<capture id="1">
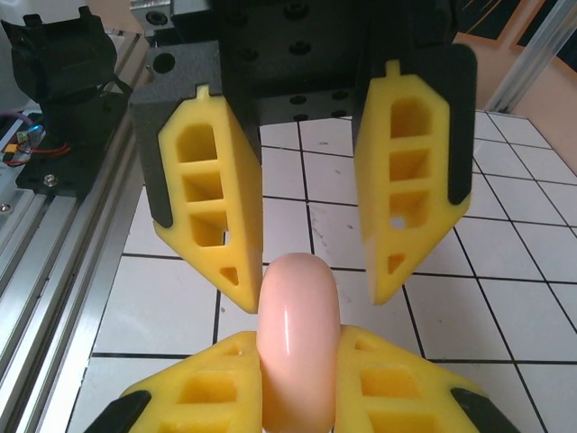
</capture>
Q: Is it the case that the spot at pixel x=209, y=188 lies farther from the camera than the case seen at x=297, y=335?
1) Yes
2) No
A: 1
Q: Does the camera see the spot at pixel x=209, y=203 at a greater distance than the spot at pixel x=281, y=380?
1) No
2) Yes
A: 2
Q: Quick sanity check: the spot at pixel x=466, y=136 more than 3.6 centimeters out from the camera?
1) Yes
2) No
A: 1
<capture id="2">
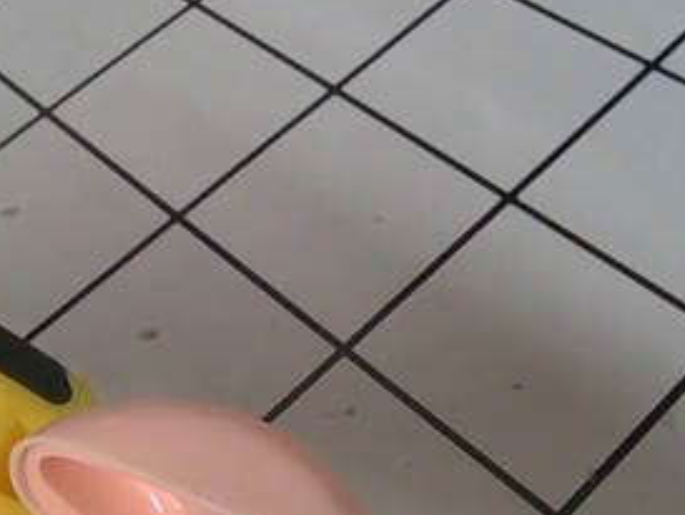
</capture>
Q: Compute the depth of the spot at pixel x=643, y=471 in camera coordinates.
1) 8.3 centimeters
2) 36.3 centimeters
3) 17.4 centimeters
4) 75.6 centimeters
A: 2
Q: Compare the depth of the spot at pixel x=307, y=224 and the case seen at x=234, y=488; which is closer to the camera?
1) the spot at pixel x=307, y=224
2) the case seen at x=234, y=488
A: 2
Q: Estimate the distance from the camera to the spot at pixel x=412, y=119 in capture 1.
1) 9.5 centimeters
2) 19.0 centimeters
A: 1
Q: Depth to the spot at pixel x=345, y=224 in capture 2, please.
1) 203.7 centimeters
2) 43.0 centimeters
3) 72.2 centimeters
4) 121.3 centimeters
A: 2
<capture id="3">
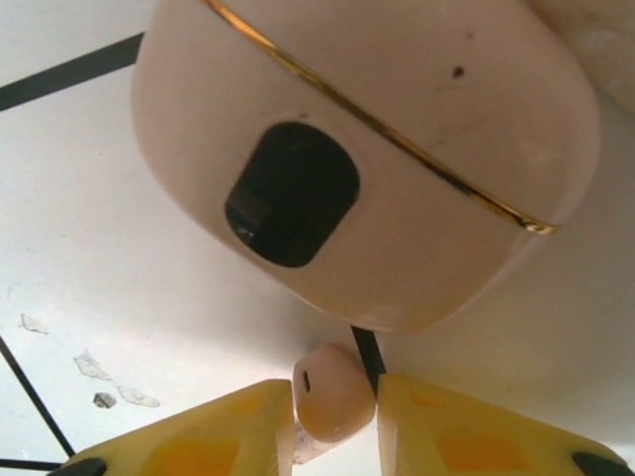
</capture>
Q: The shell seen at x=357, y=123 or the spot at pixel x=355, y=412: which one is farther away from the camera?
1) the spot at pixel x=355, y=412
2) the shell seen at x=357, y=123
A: 1
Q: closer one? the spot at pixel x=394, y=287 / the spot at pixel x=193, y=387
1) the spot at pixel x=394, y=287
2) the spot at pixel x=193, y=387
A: 1
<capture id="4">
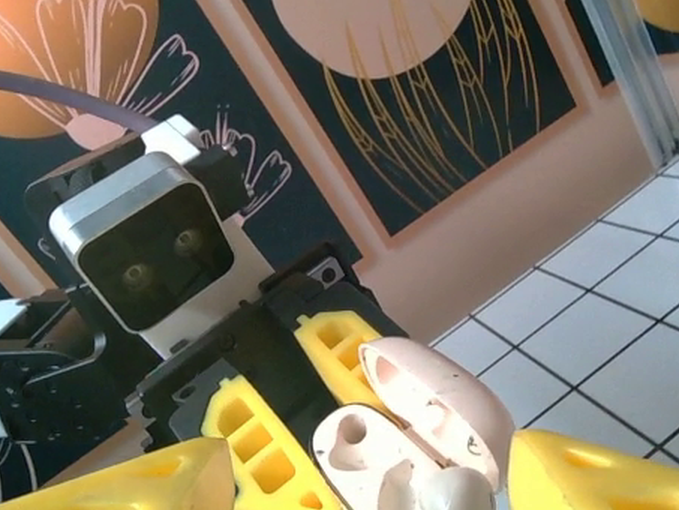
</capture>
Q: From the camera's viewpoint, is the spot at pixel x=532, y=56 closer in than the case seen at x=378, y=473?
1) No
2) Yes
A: 1
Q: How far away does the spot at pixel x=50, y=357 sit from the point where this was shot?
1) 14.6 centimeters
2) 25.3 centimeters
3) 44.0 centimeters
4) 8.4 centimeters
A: 2
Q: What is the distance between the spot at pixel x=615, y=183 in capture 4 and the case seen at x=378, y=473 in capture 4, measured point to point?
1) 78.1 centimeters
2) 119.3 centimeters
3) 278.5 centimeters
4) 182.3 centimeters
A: 1
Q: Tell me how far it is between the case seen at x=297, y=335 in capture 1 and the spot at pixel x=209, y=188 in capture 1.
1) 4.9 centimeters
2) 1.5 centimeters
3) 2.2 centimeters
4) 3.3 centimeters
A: 1
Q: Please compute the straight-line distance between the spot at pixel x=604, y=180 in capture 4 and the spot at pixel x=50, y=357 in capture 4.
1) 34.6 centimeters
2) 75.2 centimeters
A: 2
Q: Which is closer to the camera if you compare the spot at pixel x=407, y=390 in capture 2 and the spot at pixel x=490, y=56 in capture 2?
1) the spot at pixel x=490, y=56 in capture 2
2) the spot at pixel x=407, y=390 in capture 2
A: 2
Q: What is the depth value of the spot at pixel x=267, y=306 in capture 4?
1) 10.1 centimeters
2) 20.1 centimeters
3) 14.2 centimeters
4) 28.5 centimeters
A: 2
